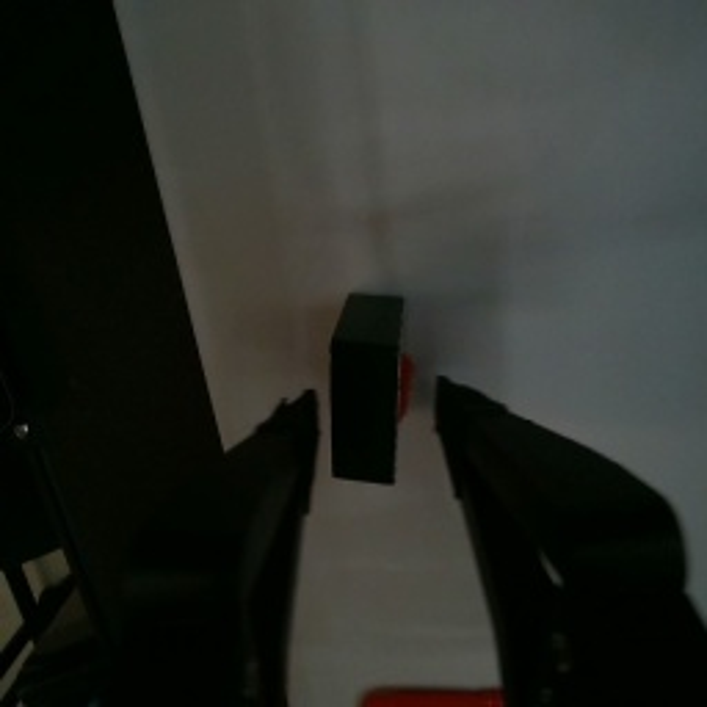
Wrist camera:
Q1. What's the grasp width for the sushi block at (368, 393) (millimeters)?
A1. The sushi block at (368, 393): about 21 millimeters.

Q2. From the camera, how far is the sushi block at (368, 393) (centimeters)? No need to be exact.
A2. The sushi block at (368, 393) sits about 14 centimeters away.

